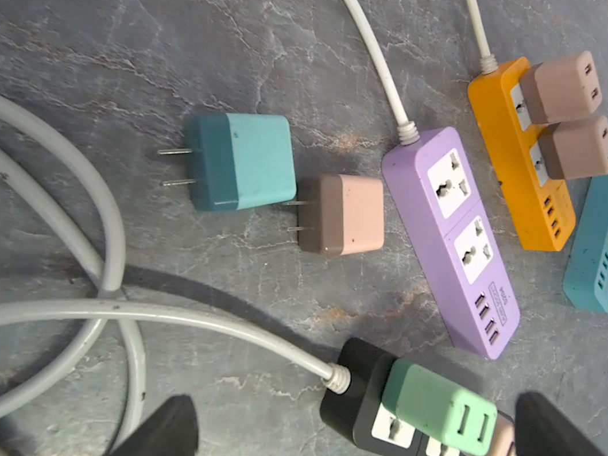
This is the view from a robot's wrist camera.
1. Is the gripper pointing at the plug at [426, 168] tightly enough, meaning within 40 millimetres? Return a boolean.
False
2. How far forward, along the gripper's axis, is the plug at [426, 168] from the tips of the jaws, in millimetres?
About 165 millimetres
